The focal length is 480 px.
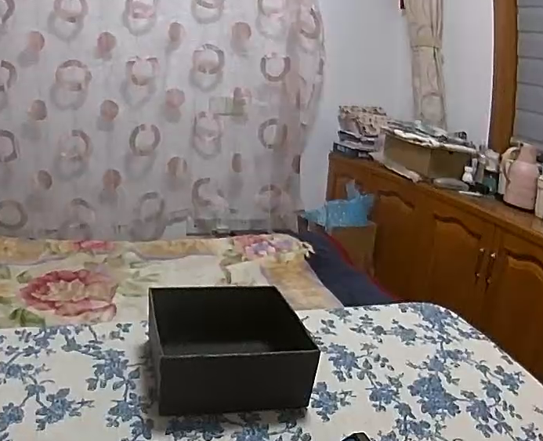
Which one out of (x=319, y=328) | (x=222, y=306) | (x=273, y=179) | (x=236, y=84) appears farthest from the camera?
(x=273, y=179)

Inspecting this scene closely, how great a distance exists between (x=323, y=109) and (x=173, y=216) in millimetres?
962

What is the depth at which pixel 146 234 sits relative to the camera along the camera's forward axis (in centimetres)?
226.2

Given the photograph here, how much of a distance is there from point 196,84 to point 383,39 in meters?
1.099

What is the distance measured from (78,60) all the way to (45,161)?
19.19 inches

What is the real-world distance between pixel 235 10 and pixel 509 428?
215.5 cm

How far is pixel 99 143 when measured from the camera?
6.794ft

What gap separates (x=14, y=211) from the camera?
1977mm

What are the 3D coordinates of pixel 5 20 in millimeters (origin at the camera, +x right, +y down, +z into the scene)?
(-1081, -936, 1759)

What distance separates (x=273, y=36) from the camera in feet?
7.367

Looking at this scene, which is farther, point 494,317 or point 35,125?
point 35,125

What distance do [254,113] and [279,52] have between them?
0.340 meters

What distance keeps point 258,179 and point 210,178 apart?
0.788 ft

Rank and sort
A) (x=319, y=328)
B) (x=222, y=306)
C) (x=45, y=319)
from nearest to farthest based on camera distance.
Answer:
(x=222, y=306), (x=319, y=328), (x=45, y=319)

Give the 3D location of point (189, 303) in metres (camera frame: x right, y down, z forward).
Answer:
(-0.080, 0.081, 0.460)

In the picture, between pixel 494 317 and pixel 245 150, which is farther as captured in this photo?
pixel 245 150

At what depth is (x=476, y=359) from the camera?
0.507m

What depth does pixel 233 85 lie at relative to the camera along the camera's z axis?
2238 millimetres

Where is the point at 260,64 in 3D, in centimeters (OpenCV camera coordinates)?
(-2.1, -75.1, 225.6)

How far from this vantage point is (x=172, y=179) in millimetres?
2246

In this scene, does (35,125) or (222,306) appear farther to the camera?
(35,125)

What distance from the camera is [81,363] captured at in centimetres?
40.4

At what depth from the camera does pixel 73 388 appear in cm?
36.5
